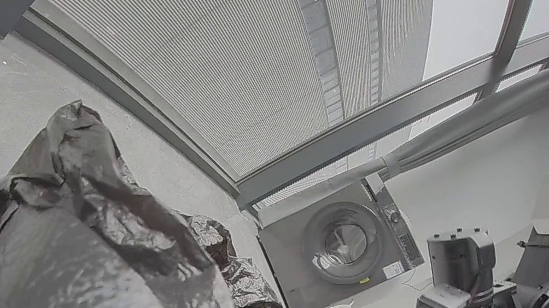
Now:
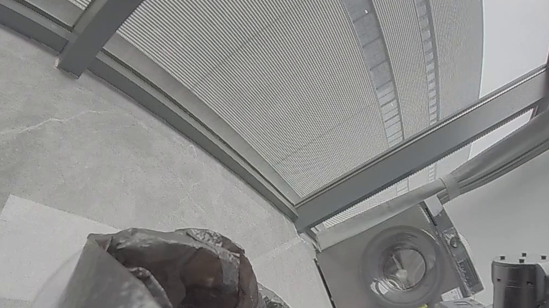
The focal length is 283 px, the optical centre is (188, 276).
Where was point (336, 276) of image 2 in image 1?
[278, 252]
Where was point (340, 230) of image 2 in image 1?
[282, 207]
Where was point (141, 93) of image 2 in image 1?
[72, 57]
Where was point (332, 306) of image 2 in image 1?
[275, 282]
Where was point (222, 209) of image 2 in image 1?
[158, 181]
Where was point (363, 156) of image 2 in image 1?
[305, 133]
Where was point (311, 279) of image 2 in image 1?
[254, 256]
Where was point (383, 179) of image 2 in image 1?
[324, 157]
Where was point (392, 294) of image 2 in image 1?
[334, 269]
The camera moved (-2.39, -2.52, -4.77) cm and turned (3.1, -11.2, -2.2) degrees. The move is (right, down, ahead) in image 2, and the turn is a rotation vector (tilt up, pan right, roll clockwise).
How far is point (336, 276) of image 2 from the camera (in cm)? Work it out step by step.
Match in image 1: (278, 252)
Lens distortion: too large to triangulate
Depth by eye ≈ 148.7 cm
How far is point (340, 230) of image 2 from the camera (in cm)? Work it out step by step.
Match in image 1: (282, 207)
Lens distortion: too large to triangulate
Depth by eye ≈ 163.6 cm
